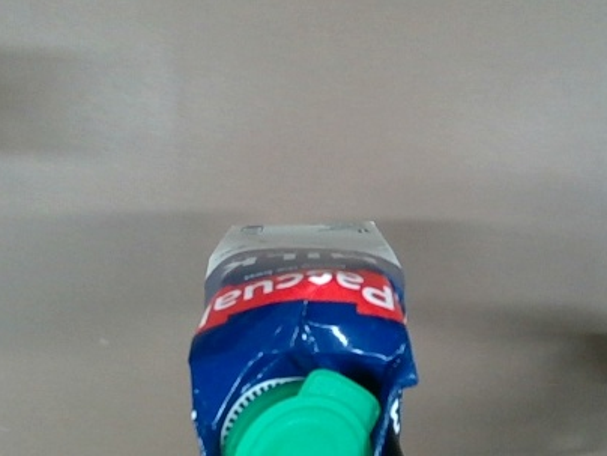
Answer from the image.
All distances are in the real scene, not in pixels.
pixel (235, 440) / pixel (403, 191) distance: 357 mm
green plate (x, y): No green plate in view
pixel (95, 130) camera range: 450 mm
